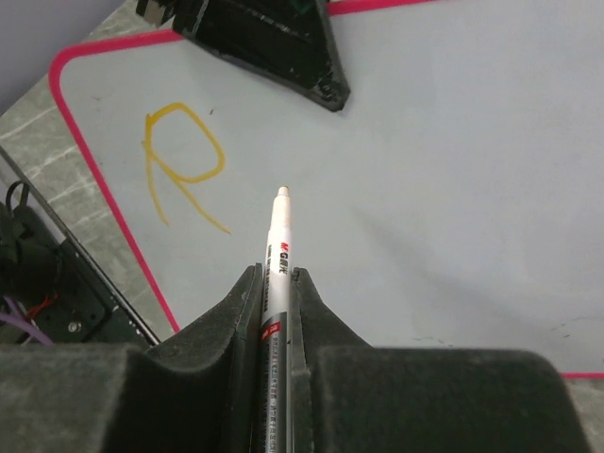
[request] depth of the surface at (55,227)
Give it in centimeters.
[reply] 48.7 cm
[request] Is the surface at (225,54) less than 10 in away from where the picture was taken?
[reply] yes
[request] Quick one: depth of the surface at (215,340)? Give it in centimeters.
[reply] 8.0 cm
